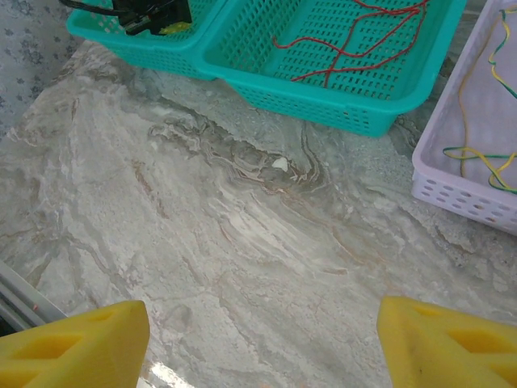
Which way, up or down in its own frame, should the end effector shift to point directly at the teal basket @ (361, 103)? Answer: up
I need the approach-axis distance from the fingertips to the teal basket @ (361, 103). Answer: 22.1 cm
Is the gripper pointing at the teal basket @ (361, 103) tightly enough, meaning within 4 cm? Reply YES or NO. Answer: NO
